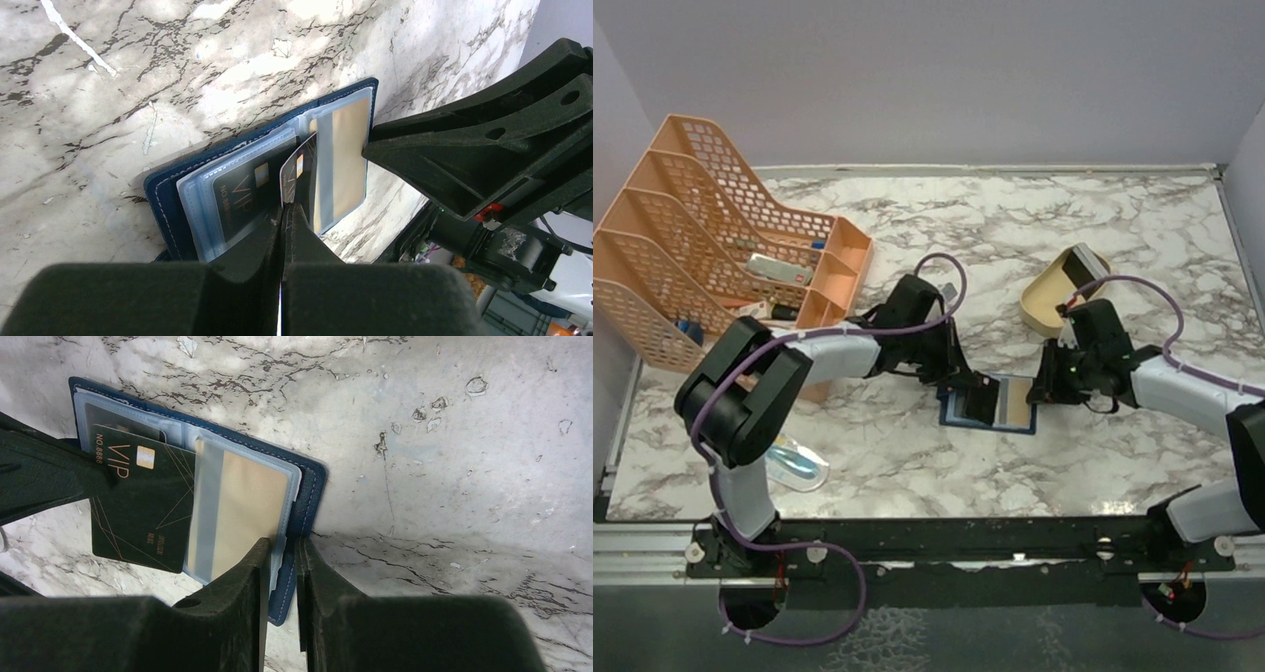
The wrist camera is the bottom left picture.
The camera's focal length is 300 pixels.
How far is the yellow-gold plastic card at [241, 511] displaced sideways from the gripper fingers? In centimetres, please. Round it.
2 centimetres left.
